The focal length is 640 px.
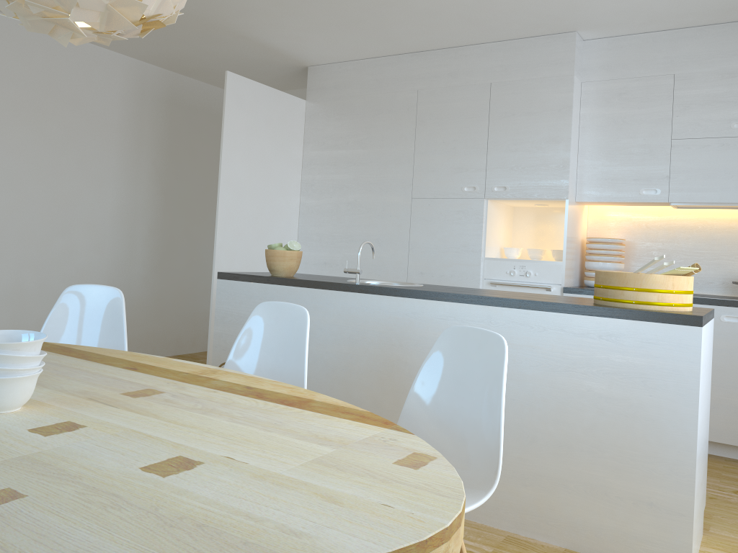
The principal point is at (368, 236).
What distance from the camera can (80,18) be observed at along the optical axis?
58.1 inches

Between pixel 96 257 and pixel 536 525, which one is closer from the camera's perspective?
pixel 536 525

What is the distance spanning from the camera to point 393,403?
9.58ft

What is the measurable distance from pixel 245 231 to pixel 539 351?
2.96 m

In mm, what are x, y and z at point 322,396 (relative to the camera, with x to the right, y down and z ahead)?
(-121, 416, 1656)

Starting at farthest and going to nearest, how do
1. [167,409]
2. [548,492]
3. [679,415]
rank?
[548,492], [679,415], [167,409]

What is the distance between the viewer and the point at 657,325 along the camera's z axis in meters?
2.35

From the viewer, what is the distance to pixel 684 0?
3.77 meters

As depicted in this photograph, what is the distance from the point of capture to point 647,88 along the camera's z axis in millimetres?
4289

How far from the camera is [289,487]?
1015mm

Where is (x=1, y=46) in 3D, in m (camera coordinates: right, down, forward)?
(-2.70, -1.39, 4.68)

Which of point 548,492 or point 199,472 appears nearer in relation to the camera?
point 199,472

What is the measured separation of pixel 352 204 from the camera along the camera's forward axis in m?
5.26

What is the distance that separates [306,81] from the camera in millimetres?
6100

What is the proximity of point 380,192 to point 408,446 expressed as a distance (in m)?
3.93

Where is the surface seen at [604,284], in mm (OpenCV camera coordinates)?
(954, 194, 2585)

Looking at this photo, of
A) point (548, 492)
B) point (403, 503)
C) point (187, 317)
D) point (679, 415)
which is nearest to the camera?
point (403, 503)

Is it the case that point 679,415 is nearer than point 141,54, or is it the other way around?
point 679,415

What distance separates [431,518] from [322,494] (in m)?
0.18

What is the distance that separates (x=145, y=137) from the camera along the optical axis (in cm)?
578

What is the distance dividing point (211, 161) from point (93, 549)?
5.96 m

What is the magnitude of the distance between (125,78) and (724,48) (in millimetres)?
4660

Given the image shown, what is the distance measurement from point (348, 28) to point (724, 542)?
3.74m
